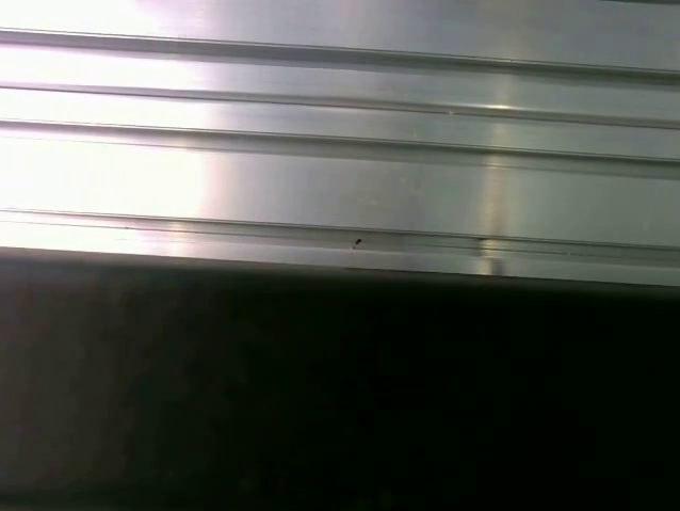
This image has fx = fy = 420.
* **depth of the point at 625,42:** 187 mm
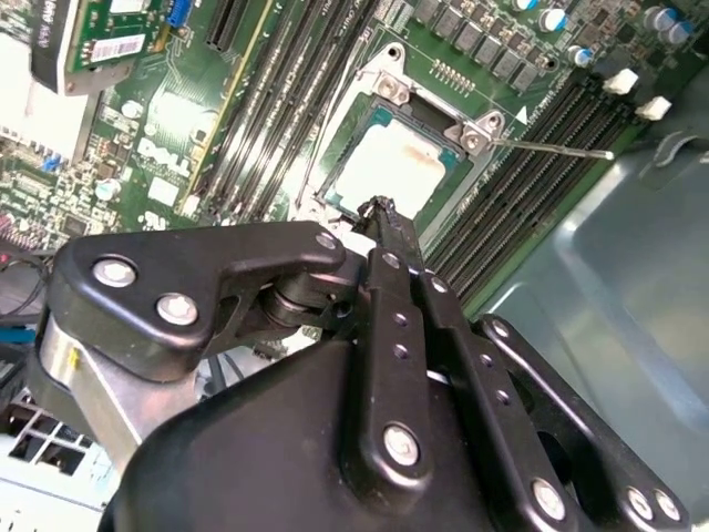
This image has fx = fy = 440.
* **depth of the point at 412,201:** 218 mm
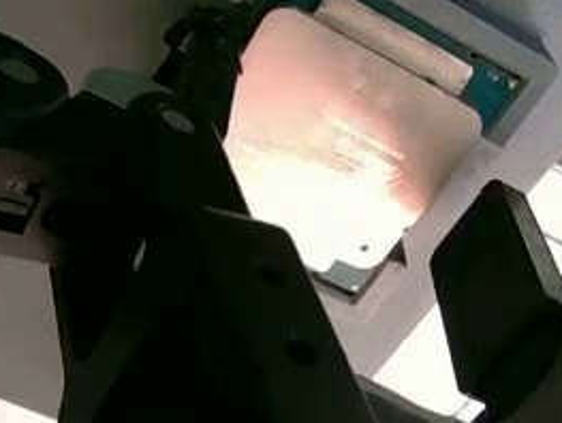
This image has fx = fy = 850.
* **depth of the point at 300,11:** 134 mm
